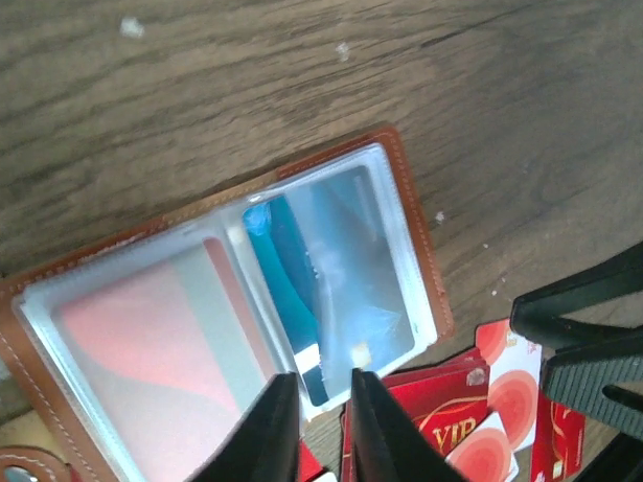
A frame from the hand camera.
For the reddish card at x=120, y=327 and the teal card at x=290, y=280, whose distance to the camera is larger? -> the teal card
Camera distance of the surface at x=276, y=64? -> roughly 5.9 inches
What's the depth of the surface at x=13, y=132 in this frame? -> roughly 4.7 inches
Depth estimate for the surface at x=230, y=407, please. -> roughly 5.7 inches
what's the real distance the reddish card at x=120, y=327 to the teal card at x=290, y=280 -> roughly 2.3 inches
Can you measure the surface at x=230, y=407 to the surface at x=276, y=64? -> roughly 4.9 inches
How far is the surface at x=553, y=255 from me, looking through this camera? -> roughly 9.3 inches
